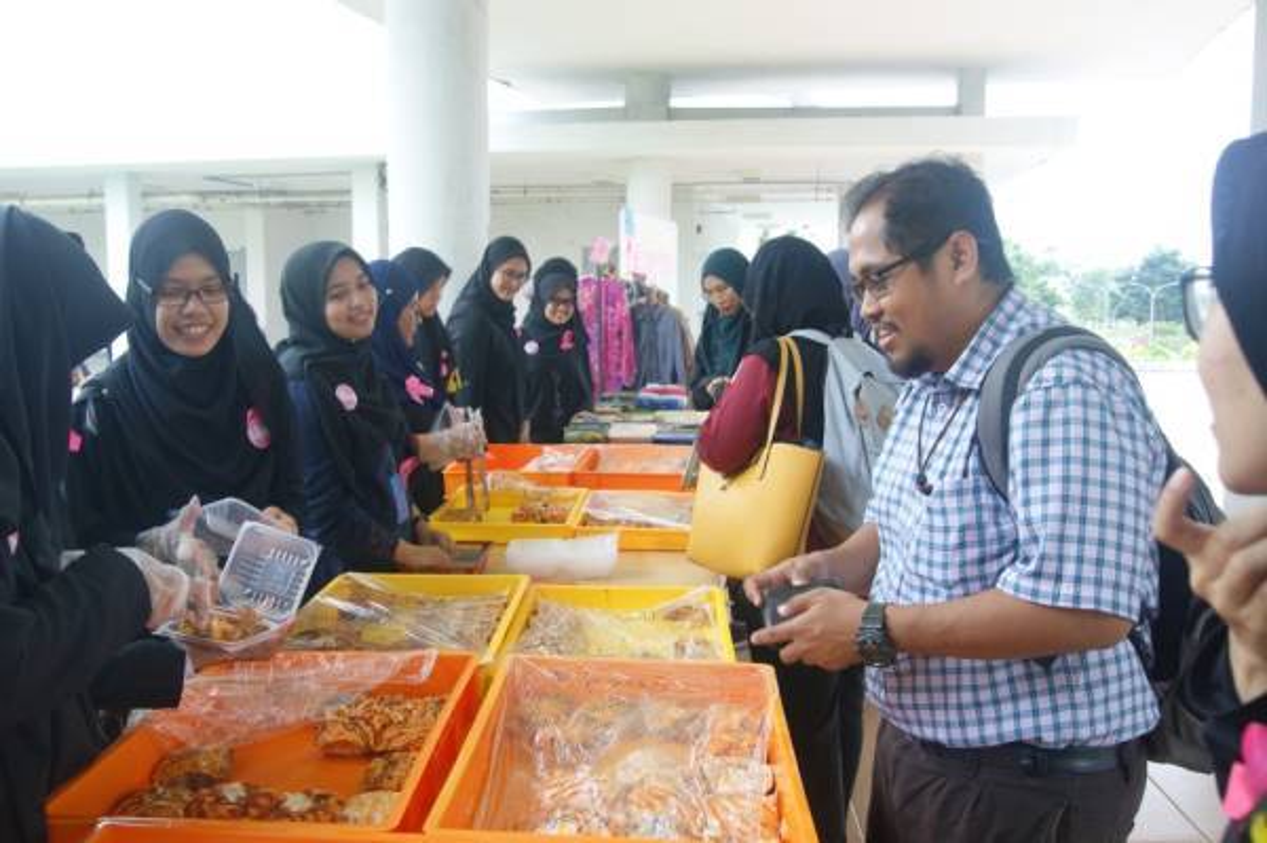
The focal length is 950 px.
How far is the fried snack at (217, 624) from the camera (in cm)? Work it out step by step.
Opposite edges: (176, 627), (269, 627)
True span ~ 13.0 cm
Span in pixels = 269 - 176 = 93 px
Distance = focal length * true span / span in pixels = 950 * 13.0 / 93 = 132.8 cm
